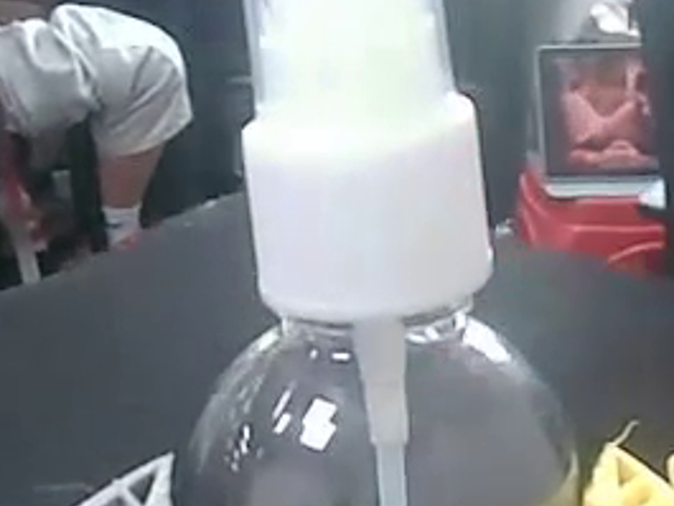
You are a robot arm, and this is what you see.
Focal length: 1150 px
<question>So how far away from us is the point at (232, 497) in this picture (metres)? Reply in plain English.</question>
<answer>From the viewpoint of this photo, the point at (232, 497) is 0.116 m away.</answer>
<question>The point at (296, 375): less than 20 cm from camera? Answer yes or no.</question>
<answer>yes</answer>
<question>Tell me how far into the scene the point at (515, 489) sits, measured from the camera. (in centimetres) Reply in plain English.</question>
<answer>The depth of the point at (515, 489) is 11.3 cm.</answer>
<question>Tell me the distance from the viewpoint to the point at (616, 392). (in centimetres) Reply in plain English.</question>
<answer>The point at (616, 392) has a depth from the camera of 39.1 cm.</answer>
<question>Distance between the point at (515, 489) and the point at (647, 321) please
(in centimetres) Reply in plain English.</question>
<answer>The point at (515, 489) and the point at (647, 321) sit about 34.4 cm from each other.</answer>
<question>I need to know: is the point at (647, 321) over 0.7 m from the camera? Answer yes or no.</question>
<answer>no</answer>
